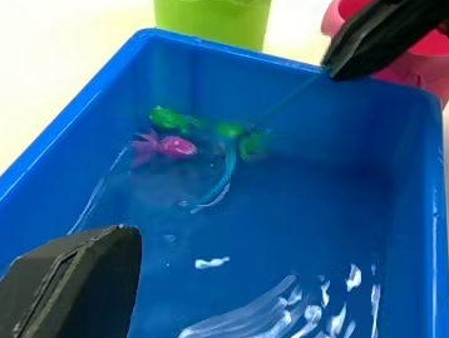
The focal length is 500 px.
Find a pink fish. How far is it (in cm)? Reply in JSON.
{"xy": [147, 145], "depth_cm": 31.0}
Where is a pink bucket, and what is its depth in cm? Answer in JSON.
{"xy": [439, 63], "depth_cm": 30.6}
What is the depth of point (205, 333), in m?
0.231
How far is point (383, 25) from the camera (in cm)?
26.0
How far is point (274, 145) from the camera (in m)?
0.327
